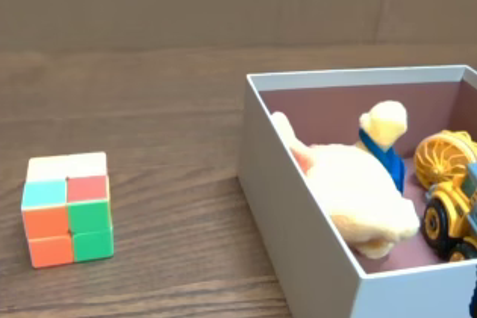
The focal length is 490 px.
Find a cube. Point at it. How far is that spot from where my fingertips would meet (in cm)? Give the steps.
Where the fingertips would meet: pixel (232, 276), depth ≈ 9.5 cm
Cube: pixel (68, 226), depth ≈ 29.3 cm
Forward = object depth - fingertip depth = 29.3 - 9.5 = 19.8 cm
Right of the fingertips ≈ -9.9 cm
Down from the fingertips ≈ 4.1 cm
Total distance = √(forward² + right² + down²) = √(19.8² + (-9.9)² + 4.1²) = 22.5 cm
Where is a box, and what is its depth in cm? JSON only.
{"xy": [380, 314], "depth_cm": 21.5}
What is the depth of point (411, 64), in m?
0.628
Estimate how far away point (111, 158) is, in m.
0.411
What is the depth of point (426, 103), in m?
0.407
